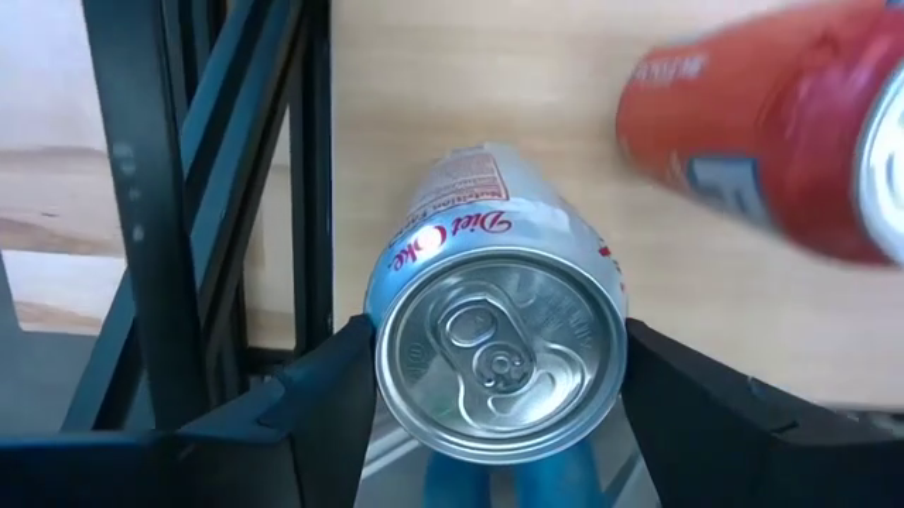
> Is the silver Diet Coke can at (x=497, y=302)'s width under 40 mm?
no
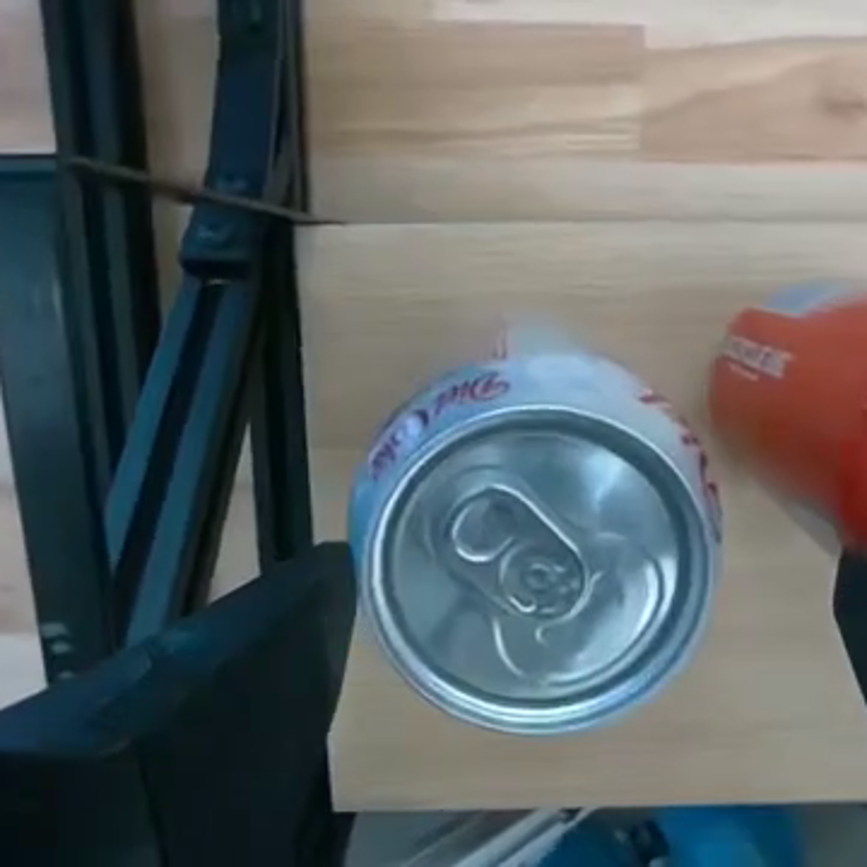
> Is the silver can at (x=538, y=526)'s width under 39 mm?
no
